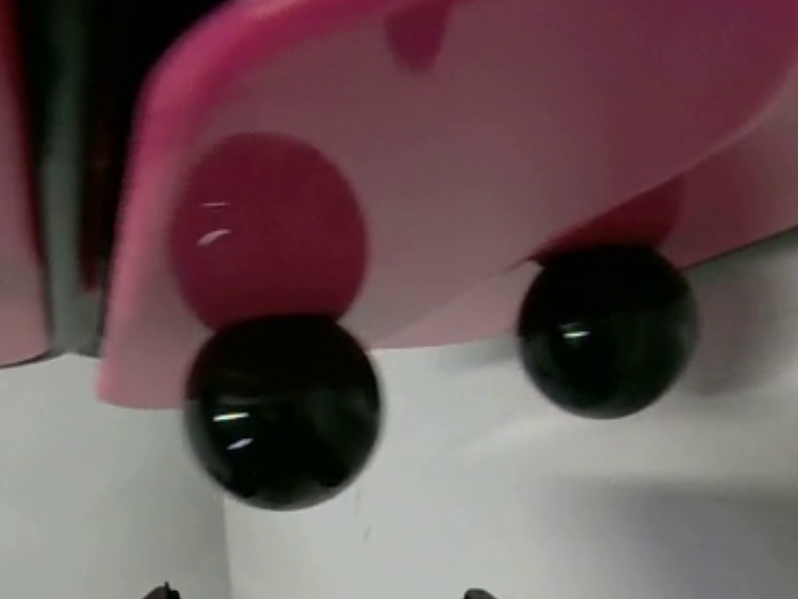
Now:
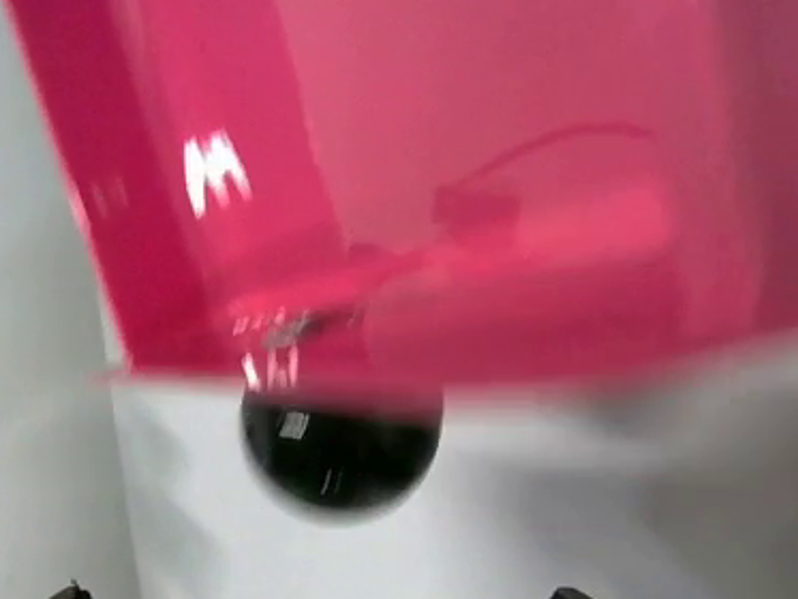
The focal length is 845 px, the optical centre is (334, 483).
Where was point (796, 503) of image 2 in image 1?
out of view
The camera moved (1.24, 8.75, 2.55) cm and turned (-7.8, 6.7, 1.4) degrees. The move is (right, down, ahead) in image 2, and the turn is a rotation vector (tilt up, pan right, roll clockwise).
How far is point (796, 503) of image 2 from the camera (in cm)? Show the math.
Match in image 1: out of view, so can't triangulate
Depth by eye ≈ 13.1 cm
